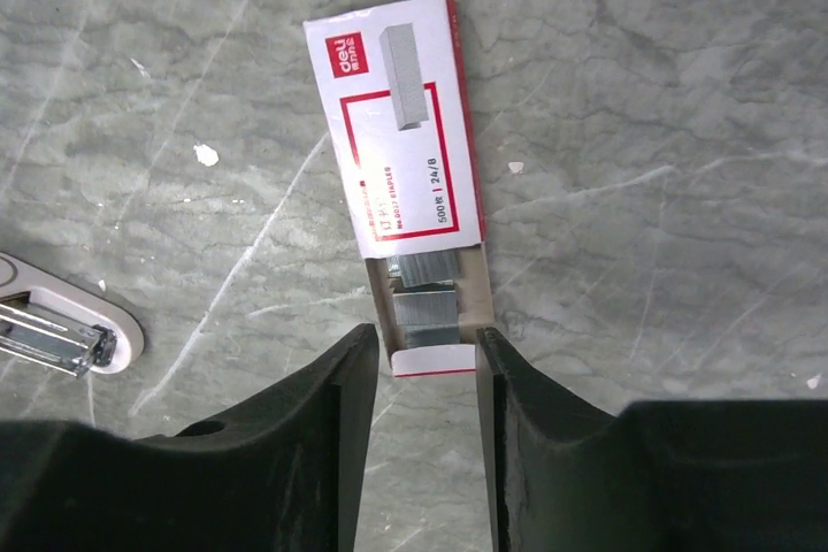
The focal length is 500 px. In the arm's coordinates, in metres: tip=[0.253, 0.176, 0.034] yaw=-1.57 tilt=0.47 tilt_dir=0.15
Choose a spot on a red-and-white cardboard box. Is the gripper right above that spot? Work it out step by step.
Red-and-white cardboard box: at (386, 54)
Where the gripper would land: (431, 312)
Error right in the picture ≈ -0.010 m
Error up in the picture ≈ 0.077 m
Picture right, in the arm's axes = (cos(yaw), sin(yaw)) = (cos(-1.57), sin(-1.57)) = (0.001, -1.000)
Picture up, in the arm's axes = (-sin(yaw), cos(yaw)) = (1.000, 0.001)
Move = error right * picture right + error up * picture up = -0.010 * (0.001, -1.000) + 0.077 * (1.000, 0.001) = (0.077, 0.010) m
Goal = tip + move = (0.253, 0.176) + (0.077, 0.010) = (0.330, 0.186) m
Distance to move = sqrt(0.077^2 + 0.010^2) = 0.078 m
Lined up (within 0.02 m)? 0.078 >= 0.02, so no
